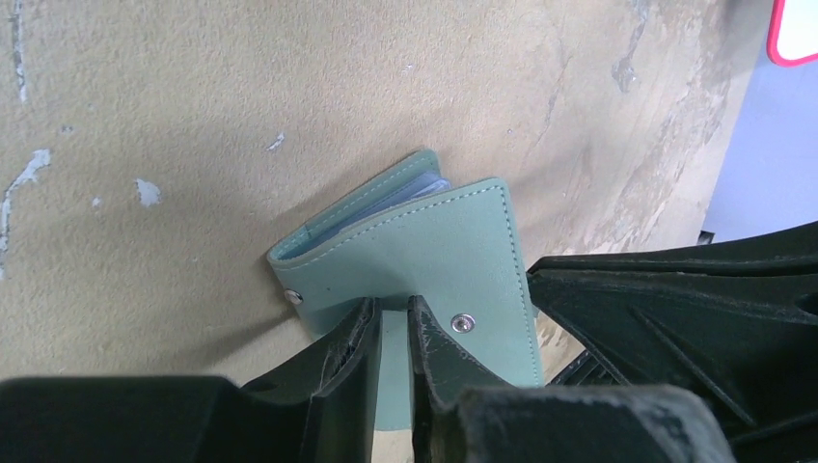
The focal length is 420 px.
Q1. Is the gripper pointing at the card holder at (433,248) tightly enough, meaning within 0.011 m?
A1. nope

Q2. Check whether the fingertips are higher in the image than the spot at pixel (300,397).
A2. yep

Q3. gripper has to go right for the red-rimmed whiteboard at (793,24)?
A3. yep

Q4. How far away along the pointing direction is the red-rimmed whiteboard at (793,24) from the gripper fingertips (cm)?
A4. approximately 25 cm

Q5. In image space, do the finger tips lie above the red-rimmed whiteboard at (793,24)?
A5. nope

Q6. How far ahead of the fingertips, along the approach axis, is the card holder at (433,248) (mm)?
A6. approximately 11 mm

